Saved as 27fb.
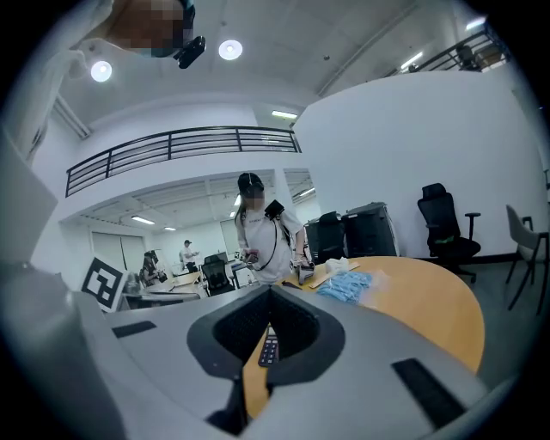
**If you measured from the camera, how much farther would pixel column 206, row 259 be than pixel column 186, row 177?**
roughly 2.0 feet

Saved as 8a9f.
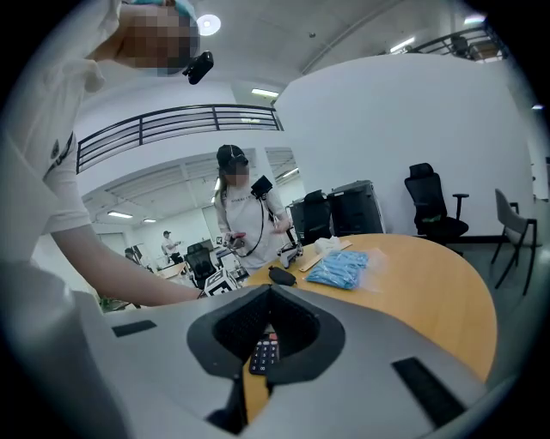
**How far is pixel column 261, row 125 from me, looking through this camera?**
roughly 8.8 feet

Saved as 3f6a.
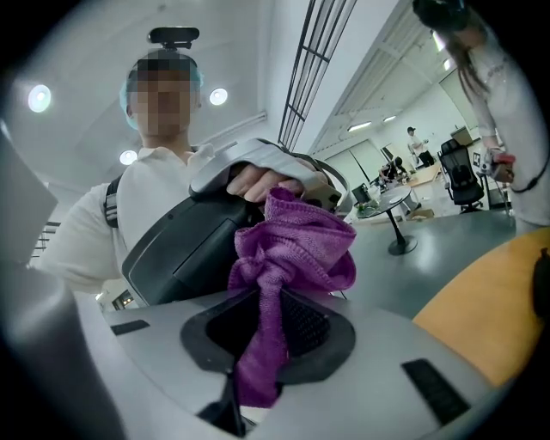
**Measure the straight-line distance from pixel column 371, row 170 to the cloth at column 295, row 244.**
roughly 18.4 feet

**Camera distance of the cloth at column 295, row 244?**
roughly 0.3 feet

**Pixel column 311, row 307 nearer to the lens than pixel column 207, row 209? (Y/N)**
Y

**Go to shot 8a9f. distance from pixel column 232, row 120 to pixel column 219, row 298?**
roughly 10.9 feet

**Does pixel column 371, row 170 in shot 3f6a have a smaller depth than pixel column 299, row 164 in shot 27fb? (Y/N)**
N

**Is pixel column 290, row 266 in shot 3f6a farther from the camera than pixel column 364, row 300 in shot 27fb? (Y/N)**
N

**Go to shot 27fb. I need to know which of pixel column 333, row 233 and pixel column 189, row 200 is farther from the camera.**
pixel column 189, row 200

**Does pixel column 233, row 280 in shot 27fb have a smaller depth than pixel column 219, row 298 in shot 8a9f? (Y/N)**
N

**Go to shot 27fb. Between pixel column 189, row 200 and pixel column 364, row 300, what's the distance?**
roughly 12.6 feet

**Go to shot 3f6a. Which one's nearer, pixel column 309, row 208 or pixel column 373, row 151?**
pixel column 309, row 208

